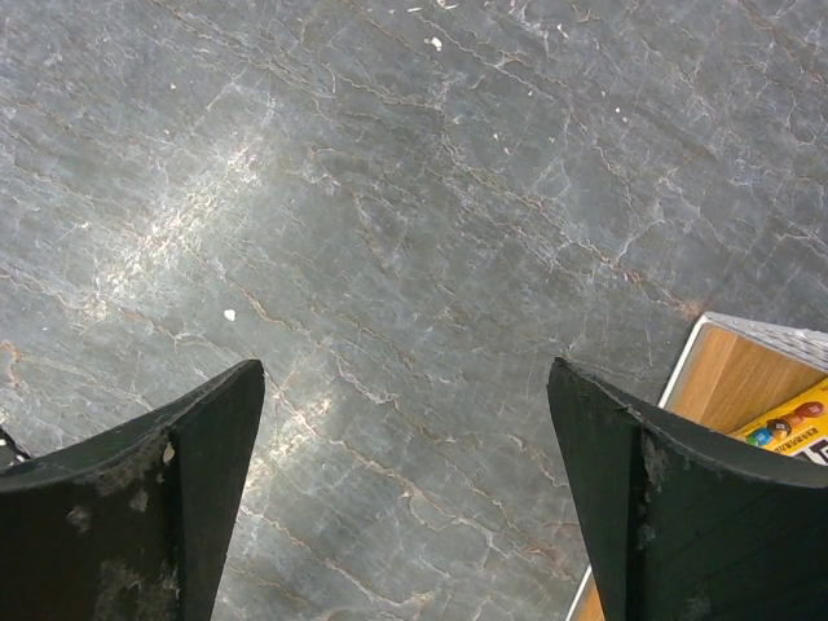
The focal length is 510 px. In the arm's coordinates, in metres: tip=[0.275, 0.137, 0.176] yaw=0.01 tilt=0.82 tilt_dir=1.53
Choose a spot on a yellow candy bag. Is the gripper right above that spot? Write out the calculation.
Yellow candy bag: at (792, 430)
Going straight down, the gripper lands at: (390, 325)
Gap right in the picture ≈ 0.235 m
Gap up in the picture ≈ -0.062 m
Picture right, in the arm's axes = (cos(yaw), sin(yaw)) = (cos(0.01), sin(0.01)) = (1.000, 0.010)
Picture up, in the arm's axes = (-sin(yaw), cos(yaw)) = (-0.010, 1.000)
Move = gap right × picture right + gap up × picture up = 0.235 × (1.000, 0.010) + (-0.062) × (-0.010, 1.000) = (0.236, -0.060) m
Target = tip + move = (0.275, 0.137) + (0.236, -0.060) = (0.511, 0.077) m
Distance to move = √(0.236² + (-0.060)²) = 0.244 m
Lined up (within 0.02 m)? 0.244 ≥ 0.02, so no
